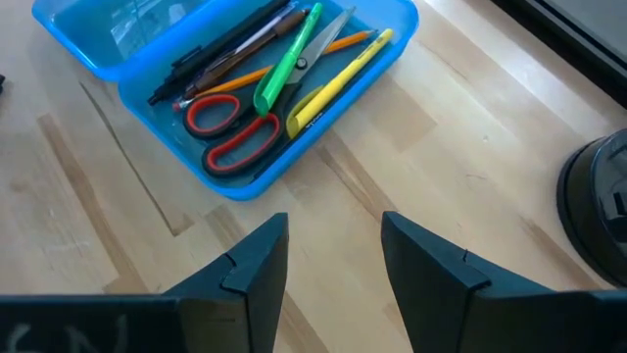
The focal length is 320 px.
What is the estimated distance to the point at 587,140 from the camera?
260mm

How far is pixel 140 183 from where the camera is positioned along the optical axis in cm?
24.3

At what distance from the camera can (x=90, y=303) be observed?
0.033m

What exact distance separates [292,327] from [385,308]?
64mm

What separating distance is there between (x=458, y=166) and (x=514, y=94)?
0.293 ft

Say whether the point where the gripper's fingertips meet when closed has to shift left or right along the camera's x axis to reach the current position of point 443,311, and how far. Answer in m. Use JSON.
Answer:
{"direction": "right", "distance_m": 0.018}

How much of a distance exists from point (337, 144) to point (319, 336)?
0.460ft

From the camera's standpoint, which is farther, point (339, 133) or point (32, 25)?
point (32, 25)

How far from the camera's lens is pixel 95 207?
0.236 metres

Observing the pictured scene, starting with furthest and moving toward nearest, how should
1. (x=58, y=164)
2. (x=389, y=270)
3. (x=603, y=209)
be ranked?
(x=58, y=164), (x=603, y=209), (x=389, y=270)

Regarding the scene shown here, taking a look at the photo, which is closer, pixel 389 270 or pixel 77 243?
pixel 389 270

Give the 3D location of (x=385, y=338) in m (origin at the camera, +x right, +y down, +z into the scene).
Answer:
(0.049, 0.107, 0.211)

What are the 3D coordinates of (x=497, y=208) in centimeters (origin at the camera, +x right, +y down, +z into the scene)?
(14.0, 2.4, 24.0)

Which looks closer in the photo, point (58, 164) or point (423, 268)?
point (423, 268)

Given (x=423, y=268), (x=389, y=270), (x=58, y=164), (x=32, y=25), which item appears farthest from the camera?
(x=32, y=25)

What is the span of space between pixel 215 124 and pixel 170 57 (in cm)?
6.9

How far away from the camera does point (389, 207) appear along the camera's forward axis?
24.0 centimetres

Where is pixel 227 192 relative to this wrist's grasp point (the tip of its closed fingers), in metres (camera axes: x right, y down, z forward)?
(-0.069, -0.007, 0.112)

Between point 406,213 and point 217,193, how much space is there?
14.2 centimetres

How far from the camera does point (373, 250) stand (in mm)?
230

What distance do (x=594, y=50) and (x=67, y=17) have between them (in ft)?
1.532

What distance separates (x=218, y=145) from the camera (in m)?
0.247

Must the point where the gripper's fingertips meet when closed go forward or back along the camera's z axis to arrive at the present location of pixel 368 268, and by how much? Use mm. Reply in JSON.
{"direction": "forward", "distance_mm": 116}

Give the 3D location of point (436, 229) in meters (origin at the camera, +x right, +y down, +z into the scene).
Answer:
(0.092, 0.039, 0.235)

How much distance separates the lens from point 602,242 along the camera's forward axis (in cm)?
21.1

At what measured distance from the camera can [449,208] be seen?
0.240 metres

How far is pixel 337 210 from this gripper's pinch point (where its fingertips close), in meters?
0.130
